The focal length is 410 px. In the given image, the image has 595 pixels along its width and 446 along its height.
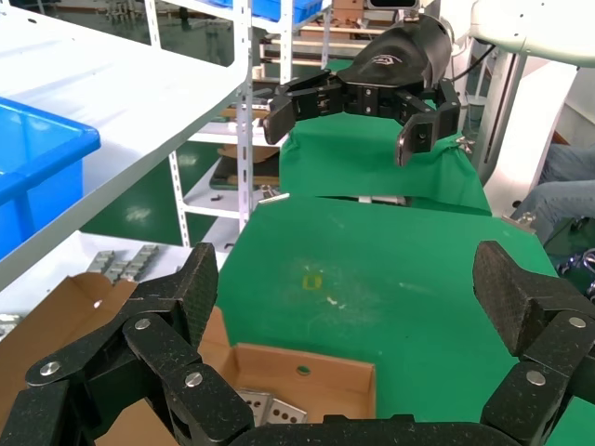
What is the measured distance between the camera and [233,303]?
0.653 meters

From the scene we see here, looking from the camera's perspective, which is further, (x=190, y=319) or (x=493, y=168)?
(x=493, y=168)

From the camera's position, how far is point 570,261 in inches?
80.52

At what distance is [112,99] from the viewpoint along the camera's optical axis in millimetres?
565

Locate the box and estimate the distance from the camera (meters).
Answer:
[302, 381], 0.531 meters

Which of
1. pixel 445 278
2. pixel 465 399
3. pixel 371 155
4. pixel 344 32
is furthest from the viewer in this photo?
pixel 344 32

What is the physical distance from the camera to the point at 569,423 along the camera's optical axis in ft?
1.599

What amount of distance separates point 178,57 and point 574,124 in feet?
11.991

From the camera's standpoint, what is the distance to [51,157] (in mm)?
303

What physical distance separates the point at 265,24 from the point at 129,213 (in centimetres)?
135.7

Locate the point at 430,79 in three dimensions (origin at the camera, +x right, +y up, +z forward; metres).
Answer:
(0.118, 0.127, 0.353)

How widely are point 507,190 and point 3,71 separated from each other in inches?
74.12

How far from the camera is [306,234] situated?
0.803 m

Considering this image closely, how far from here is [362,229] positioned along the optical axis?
0.823 metres

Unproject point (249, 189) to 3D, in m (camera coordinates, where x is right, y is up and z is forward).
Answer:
(-0.099, 0.071, 0.860)

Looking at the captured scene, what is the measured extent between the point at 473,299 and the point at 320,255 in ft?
0.910

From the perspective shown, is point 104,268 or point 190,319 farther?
point 104,268

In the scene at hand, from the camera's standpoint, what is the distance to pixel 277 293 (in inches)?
26.52
